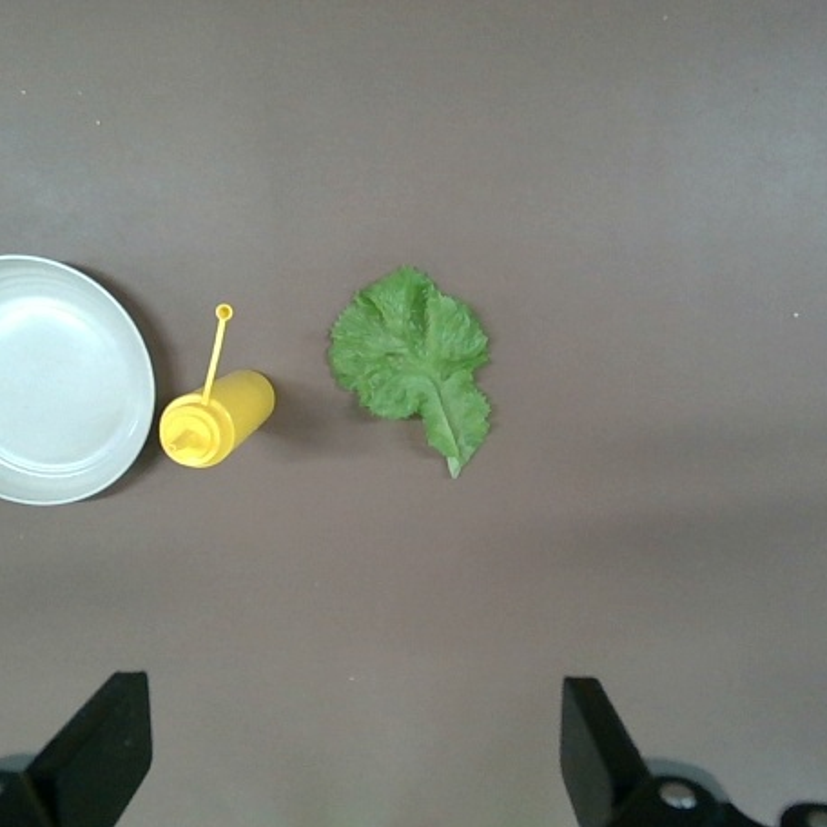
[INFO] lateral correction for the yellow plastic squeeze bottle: Left
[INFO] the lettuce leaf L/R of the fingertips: Right
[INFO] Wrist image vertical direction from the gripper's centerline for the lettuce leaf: Up
